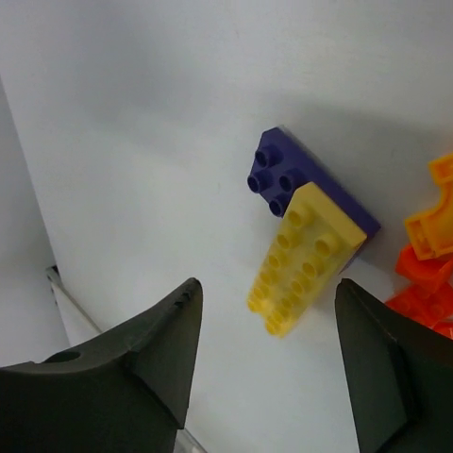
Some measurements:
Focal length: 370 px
how much to nudge the hand left or right for the purple brick at (282, 167)
Use millimetres. Answer in JSON. Count right as positive.
=> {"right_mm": 6}
To get my fingers lined up with the yellow brick at (318, 238), which way and how far do I move sideways? Use millimetres. Answer in JSON. Count right as positive.
=> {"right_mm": 19}
If the gripper moves 60mm in the direction it points, is it still short of the purple brick at (282, 167), or not? Answer in JSON.
=> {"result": false}
